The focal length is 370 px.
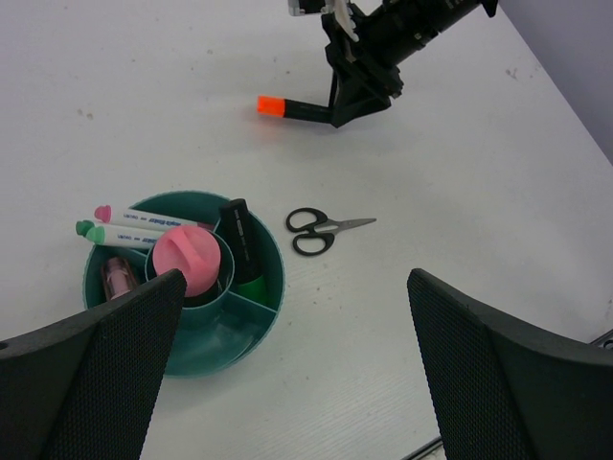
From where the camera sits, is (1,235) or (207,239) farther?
(1,235)

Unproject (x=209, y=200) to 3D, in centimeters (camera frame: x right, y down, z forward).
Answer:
(-8.9, -2.8, 32.2)

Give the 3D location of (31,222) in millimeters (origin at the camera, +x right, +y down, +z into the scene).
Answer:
(-271, -10, 356)

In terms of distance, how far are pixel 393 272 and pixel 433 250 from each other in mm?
70

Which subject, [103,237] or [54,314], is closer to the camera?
[103,237]

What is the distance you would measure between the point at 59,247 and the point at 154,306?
0.992 ft

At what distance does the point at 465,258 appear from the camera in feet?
1.597

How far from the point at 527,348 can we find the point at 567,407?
1.2 centimetres

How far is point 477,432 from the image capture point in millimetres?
93

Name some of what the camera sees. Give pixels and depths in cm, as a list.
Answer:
- green-capped highlighter (244, 264): 32.0 cm
- pink tube (187, 260): 22.4 cm
- organizer (276, 288): 32.0 cm

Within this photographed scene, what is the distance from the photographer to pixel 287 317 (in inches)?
15.39

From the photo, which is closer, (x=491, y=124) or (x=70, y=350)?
(x=70, y=350)

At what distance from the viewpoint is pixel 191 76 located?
1.561 ft

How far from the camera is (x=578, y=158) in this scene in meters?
0.640

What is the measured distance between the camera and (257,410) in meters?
0.349

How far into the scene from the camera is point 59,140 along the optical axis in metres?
0.395

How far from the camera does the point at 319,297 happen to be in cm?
40.9

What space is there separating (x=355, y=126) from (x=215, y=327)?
32.9 cm
